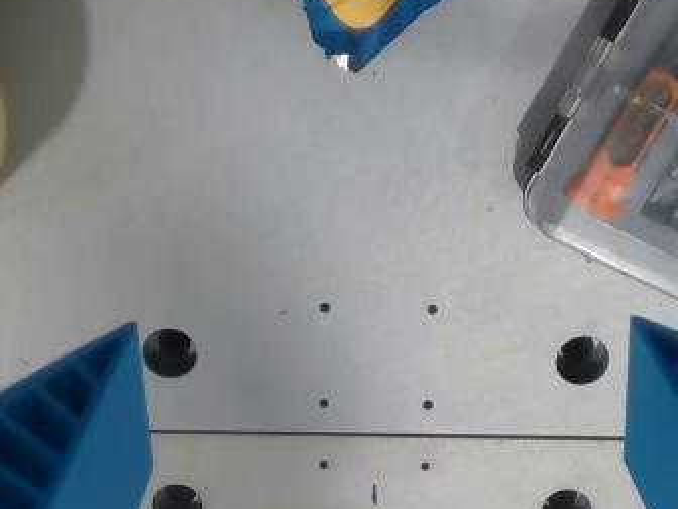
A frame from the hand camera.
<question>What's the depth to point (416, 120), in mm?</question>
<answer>It's about 381 mm away.</answer>
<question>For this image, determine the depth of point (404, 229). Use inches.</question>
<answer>Depth: 15.5 in.</answer>
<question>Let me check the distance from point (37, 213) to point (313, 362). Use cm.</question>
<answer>Close to 10.1 cm.</answer>
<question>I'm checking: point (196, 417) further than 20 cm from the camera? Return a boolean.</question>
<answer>True</answer>
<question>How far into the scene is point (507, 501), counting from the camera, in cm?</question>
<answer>Estimated at 42.8 cm.</answer>
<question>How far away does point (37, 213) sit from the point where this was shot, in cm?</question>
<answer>Its depth is about 39.5 cm.</answer>
